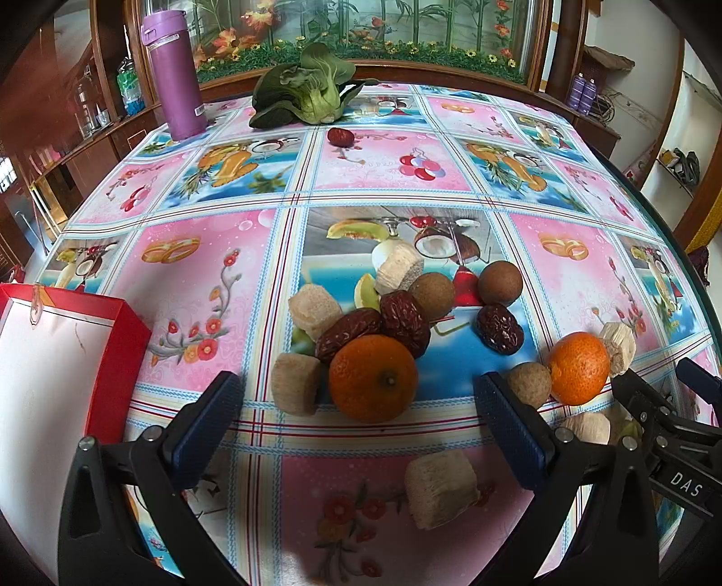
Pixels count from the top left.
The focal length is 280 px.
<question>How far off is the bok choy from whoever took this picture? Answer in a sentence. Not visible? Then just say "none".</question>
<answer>The depth is 9.1 in.</answer>
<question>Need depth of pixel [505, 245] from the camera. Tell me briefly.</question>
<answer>Depth: 6.3 in.</answer>
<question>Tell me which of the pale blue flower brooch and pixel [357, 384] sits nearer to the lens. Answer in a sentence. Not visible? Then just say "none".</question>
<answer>none</answer>
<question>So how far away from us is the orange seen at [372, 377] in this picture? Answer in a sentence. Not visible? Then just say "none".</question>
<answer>That's 3.4 in.</answer>
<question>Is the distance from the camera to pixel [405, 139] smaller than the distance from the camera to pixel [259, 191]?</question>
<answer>No</answer>
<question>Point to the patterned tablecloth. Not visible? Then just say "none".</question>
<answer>[217, 289]</answer>
